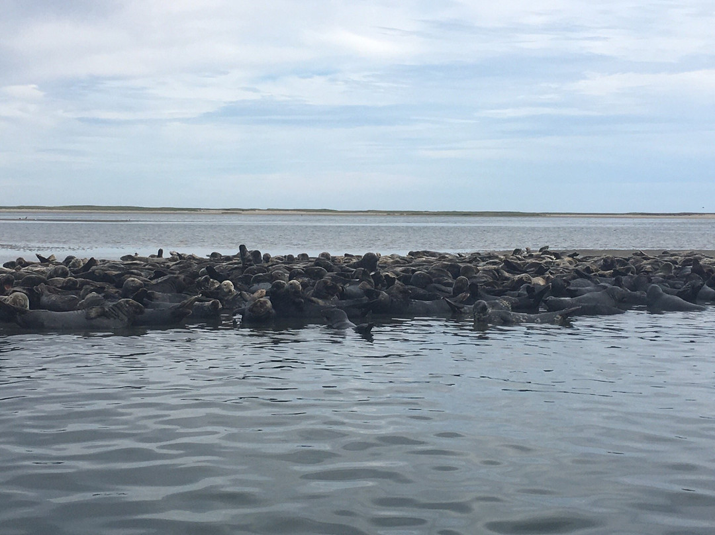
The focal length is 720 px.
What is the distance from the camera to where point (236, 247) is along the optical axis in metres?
43.9

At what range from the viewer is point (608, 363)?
394 inches

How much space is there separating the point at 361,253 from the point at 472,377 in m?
28.9

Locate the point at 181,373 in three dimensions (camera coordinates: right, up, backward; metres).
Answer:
(-2.28, -1.38, -9.28)

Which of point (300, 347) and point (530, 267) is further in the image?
point (530, 267)

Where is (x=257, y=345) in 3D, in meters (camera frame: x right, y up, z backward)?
(-1.59, -1.25, -11.41)

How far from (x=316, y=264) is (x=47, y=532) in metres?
14.9

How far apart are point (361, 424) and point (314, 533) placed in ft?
7.74

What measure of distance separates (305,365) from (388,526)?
5.15m

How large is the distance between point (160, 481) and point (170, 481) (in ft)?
0.25

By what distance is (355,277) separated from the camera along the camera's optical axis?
17531 mm

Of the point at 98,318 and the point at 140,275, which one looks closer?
the point at 98,318

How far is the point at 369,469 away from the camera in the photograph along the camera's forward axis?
5809 millimetres

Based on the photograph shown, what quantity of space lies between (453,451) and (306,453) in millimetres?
1280

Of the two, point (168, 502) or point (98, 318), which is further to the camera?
point (98, 318)

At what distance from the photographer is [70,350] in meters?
10.8

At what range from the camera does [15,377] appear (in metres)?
8.95

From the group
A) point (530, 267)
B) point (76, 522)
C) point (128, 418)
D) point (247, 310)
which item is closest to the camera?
point (76, 522)

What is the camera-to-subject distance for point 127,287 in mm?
15273

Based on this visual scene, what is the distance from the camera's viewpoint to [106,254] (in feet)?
115

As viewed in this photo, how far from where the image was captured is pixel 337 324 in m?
13.3

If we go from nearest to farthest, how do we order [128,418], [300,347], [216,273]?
[128,418], [300,347], [216,273]

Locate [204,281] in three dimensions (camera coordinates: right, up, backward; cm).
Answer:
(-354, -33, -1662)
